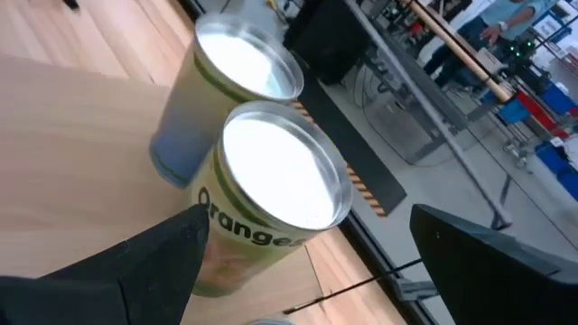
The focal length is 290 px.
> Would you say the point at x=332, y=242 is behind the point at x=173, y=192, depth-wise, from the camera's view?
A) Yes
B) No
A
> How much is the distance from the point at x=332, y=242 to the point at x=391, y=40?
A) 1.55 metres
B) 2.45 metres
B
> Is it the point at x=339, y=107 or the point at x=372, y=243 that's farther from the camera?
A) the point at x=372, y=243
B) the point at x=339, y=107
B
